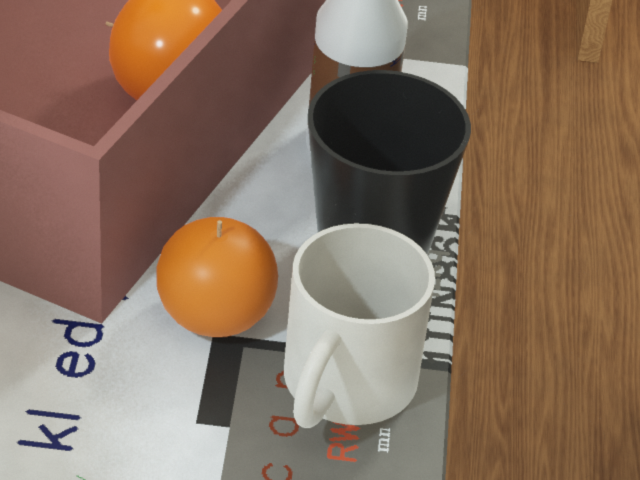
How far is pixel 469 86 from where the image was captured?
8.729 ft

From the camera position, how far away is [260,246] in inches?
37.53

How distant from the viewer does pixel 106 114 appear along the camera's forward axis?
3.625ft

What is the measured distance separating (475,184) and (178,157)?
1.534 m

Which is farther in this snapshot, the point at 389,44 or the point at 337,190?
the point at 389,44

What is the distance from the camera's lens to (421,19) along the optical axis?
120.7 centimetres

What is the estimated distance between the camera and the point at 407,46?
3.884ft

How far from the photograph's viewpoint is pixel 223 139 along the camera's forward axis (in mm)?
1050

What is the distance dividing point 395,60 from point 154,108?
17.1 cm

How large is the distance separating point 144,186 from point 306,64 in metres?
0.214

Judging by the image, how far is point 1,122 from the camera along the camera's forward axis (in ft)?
2.994

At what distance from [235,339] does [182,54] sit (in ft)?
0.523

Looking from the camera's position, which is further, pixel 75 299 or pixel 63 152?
pixel 75 299

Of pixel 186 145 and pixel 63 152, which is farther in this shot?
pixel 186 145

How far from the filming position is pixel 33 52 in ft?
3.757

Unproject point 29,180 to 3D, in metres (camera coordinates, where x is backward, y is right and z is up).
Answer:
(-0.931, -0.153, 0.031)

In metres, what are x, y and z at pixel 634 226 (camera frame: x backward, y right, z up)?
(-2.458, 0.438, 0.019)
